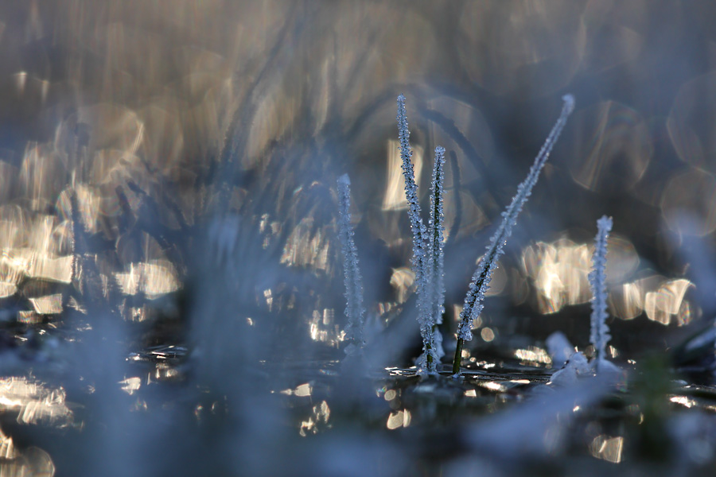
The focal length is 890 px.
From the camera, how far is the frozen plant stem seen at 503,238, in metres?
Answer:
0.206 metres
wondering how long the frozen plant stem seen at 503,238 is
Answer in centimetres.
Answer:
7.0 centimetres
